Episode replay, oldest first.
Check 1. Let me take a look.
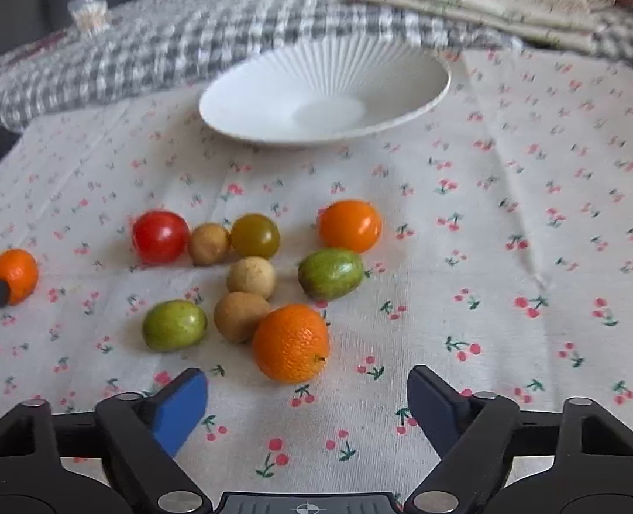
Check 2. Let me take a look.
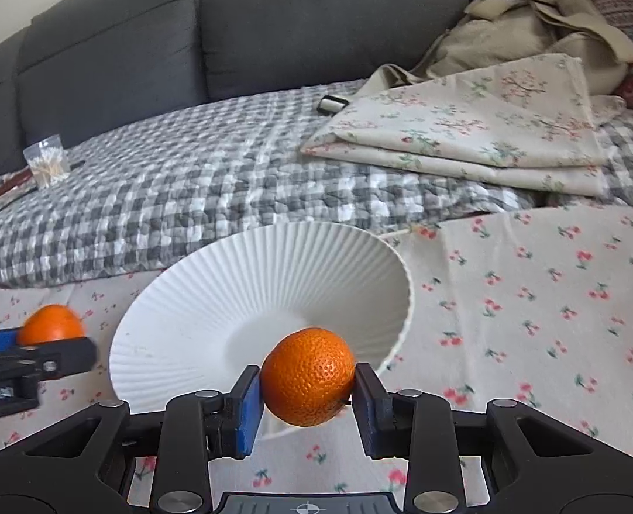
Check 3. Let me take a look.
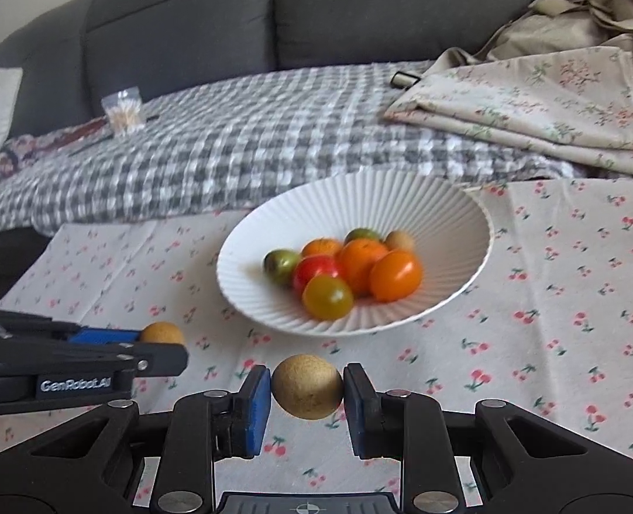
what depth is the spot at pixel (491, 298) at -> Along the camera's viewing axis, the spot at pixel (491, 298) is 30.2 cm out.
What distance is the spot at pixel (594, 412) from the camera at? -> From the viewpoint of this photo, the spot at pixel (594, 412) is 20.3 cm away.
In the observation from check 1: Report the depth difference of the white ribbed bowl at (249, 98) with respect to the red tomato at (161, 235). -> Along the optical axis, the white ribbed bowl at (249, 98) is offset behind the red tomato at (161, 235) by 12.1 cm.
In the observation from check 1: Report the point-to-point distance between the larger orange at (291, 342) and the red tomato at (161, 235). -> A string stretched from the larger orange at (291, 342) to the red tomato at (161, 235) would measure 12.5 cm.
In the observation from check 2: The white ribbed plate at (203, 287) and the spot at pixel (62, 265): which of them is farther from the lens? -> As for the white ribbed plate at (203, 287) and the spot at pixel (62, 265), the farther away is the spot at pixel (62, 265).
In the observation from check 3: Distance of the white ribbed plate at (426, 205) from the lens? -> The white ribbed plate at (426, 205) sits 37.0 cm from the camera.
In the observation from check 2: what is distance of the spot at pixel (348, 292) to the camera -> The estimated depth of the spot at pixel (348, 292) from the camera is 31.0 cm.
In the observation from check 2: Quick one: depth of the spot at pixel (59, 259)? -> The spot at pixel (59, 259) appears at a camera distance of 45.8 cm.
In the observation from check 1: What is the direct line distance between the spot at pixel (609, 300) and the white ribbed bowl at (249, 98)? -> The straight-line distance between the spot at pixel (609, 300) and the white ribbed bowl at (249, 98) is 33.3 cm.
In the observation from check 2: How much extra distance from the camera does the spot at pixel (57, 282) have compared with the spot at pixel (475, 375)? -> From the viewpoint, the spot at pixel (57, 282) is farther than the spot at pixel (475, 375) by approximately 21.1 cm.
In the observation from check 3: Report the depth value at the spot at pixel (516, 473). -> In camera coordinates, the spot at pixel (516, 473) has a depth of 6.0 cm.
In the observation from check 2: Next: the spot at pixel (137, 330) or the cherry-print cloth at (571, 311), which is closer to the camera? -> Between the spot at pixel (137, 330) and the cherry-print cloth at (571, 311), the one more in the foreground is the cherry-print cloth at (571, 311).
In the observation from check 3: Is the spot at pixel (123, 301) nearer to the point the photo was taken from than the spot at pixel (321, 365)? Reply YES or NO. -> NO
